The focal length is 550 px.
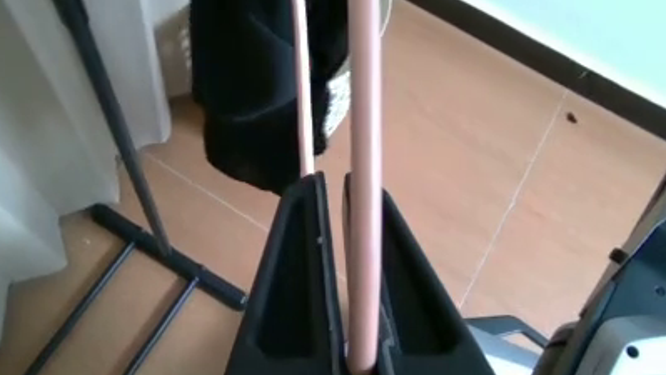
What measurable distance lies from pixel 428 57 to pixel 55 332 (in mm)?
1151

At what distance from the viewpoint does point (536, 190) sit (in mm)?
1370

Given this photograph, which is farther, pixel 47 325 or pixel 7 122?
pixel 47 325

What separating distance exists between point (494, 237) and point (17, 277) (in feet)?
3.433

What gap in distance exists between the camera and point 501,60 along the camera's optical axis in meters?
1.559

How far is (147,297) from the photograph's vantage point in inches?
43.95

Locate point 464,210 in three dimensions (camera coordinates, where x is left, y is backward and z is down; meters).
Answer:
(-0.310, -1.318, 0.055)

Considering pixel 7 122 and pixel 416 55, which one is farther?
pixel 416 55

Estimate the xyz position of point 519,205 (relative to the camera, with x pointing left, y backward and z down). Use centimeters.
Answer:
(-44.7, -134.3, 4.4)

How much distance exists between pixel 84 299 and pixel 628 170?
133.8 centimetres

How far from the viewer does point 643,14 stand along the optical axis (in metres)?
1.288

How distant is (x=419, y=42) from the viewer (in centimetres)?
155.4

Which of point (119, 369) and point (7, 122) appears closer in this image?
point (7, 122)

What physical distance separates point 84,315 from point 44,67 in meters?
0.567

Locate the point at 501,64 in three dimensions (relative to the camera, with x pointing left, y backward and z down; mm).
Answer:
(-460, -1552, -340)

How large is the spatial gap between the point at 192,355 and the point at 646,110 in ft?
4.159

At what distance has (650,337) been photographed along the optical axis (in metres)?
0.326

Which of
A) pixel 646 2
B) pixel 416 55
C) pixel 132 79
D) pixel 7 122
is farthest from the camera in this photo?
pixel 416 55

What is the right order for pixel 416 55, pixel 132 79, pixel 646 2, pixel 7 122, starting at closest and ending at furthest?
pixel 7 122
pixel 132 79
pixel 646 2
pixel 416 55

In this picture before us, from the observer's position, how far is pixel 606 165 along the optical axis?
1431 mm

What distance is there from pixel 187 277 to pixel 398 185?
538mm

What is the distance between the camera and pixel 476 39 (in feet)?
5.138

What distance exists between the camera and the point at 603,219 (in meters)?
1.354
